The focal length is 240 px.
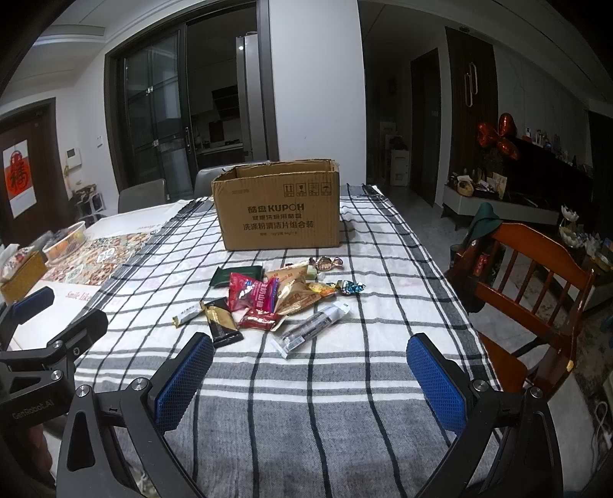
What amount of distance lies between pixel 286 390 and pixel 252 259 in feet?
0.902

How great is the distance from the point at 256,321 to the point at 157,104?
6.779ft

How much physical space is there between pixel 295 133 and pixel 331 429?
5.222ft

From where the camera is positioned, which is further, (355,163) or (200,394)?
(355,163)

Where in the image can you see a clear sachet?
(312, 331)

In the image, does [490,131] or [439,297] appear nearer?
[439,297]

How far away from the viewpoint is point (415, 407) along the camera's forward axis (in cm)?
18.9

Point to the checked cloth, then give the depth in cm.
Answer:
(383,276), 37.5 cm

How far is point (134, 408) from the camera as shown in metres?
0.047

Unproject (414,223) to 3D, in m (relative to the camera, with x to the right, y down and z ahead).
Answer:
(1.078, -0.417, 2.247)

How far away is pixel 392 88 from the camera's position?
2792 mm

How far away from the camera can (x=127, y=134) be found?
1.396 m

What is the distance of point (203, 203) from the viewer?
0.799 meters

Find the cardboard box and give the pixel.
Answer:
(277, 207)

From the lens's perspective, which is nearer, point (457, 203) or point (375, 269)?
point (375, 269)

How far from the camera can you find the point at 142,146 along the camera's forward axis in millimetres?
1484

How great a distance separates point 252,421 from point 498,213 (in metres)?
2.798

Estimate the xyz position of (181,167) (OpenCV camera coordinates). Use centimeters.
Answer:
(-106.0, -79.5, 162.7)

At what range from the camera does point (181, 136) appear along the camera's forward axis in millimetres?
1471

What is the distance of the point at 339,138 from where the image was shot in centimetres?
140.4
